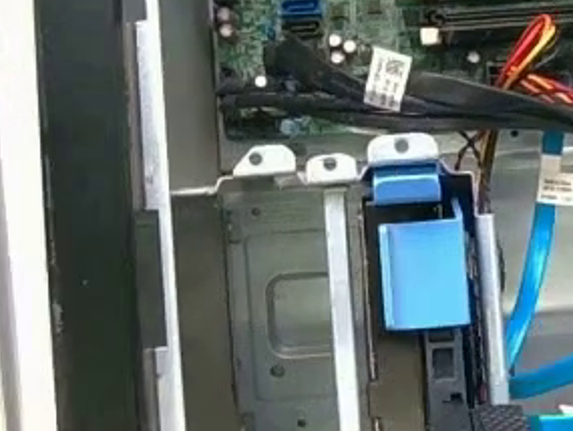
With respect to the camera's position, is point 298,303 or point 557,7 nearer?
point 557,7

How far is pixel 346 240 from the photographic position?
202 millimetres

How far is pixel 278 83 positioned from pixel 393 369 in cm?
15.9

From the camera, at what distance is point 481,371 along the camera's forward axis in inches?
8.11

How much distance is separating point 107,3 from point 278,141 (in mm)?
165

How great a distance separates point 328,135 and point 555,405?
0.505 feet

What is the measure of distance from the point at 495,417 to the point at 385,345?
1.86 inches

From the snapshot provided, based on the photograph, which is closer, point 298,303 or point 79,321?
point 79,321

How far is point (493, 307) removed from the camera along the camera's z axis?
20.3cm

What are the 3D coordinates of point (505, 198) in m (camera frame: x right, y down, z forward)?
(0.095, -0.007, 0.339)

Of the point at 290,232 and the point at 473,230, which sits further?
the point at 290,232

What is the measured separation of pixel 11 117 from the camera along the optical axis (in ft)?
1.233

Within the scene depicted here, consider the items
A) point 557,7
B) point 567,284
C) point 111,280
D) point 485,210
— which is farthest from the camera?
point 567,284

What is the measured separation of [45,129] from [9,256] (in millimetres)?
204

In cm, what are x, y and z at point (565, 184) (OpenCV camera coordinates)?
(10.3, -1.1, 28.4)

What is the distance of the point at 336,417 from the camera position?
35.5cm

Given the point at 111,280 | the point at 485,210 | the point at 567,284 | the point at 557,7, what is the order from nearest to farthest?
the point at 111,280, the point at 485,210, the point at 557,7, the point at 567,284

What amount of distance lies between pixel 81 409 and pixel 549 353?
22.1 centimetres

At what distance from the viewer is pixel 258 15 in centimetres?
33.8

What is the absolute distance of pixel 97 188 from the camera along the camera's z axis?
18.9 centimetres

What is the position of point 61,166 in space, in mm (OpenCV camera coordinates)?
(-50, -12, 189)

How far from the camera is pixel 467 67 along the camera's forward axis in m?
0.324

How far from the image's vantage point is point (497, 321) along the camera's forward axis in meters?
0.204
